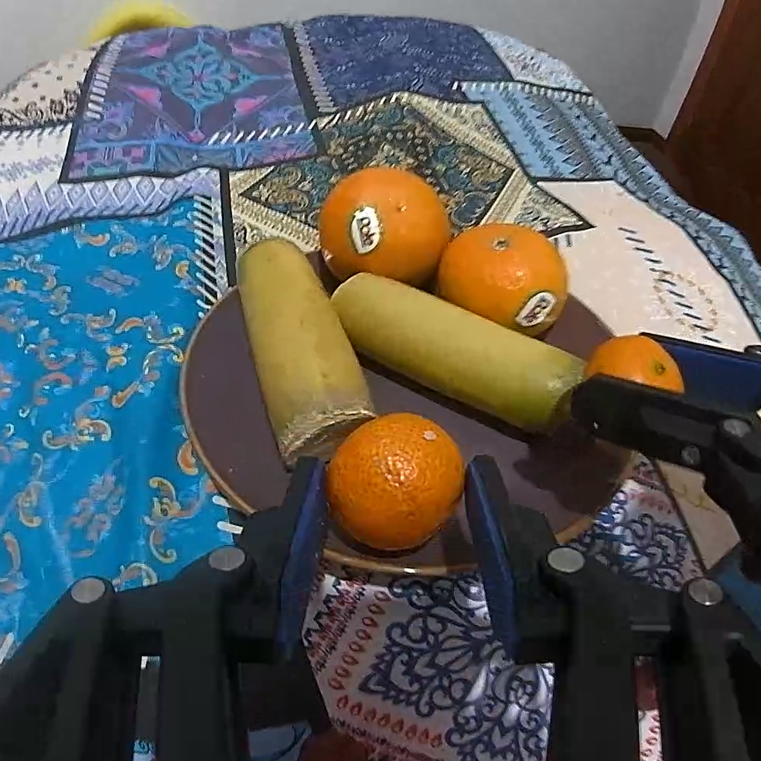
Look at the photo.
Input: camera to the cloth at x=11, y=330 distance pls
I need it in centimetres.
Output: Approximately 18.0 cm.
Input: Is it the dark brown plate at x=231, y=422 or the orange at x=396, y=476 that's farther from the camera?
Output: That's the dark brown plate.
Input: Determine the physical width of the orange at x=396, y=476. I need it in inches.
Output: Close to 1.4 in.
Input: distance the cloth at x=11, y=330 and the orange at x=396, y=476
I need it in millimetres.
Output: Estimated: 212 mm.
